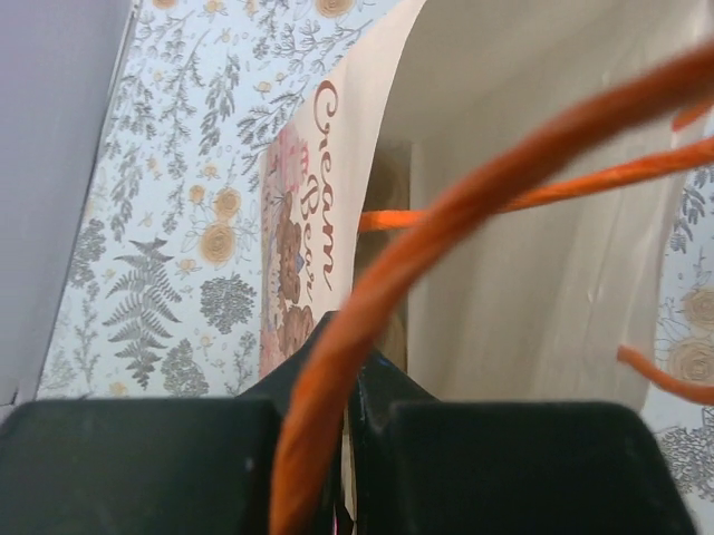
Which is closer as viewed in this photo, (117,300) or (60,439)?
(60,439)

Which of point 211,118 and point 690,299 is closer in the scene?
point 690,299

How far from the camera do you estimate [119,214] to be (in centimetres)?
47.7

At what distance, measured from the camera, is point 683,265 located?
0.315 metres

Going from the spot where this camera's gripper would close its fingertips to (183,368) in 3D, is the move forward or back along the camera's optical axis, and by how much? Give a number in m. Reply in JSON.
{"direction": "forward", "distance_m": 0.290}

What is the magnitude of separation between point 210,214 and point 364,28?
231 mm

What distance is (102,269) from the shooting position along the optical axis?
1.574ft

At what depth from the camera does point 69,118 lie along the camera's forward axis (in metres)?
0.477

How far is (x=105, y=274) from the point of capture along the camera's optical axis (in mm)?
478

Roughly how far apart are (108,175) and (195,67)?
0.154 metres

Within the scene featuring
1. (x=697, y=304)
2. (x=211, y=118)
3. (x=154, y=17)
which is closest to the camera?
(x=697, y=304)

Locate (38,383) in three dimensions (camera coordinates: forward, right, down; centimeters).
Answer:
(50.2, -36.0, 13.1)

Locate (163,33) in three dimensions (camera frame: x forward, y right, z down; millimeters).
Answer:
(474, -202, -260)

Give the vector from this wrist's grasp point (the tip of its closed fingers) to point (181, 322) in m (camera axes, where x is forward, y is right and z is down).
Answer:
(0.294, -0.168, 0.034)

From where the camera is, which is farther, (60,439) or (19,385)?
(19,385)

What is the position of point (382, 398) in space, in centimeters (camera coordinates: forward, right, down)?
(7.8, 0.6, 2.3)

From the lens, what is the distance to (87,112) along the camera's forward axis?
49.2cm

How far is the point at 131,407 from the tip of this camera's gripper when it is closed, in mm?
117

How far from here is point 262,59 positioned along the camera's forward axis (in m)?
0.434

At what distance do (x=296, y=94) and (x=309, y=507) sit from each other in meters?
0.415

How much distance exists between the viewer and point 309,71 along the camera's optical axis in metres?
0.417

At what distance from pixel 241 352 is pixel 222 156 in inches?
7.75

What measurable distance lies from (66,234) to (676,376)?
23.77 inches

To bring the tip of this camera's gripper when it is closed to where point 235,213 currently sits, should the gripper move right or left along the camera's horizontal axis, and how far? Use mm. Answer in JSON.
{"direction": "left", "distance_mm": 109}

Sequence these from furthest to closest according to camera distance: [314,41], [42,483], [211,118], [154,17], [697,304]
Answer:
[154,17] → [211,118] → [314,41] → [697,304] → [42,483]

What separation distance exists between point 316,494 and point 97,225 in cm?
51.4

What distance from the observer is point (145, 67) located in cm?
47.9
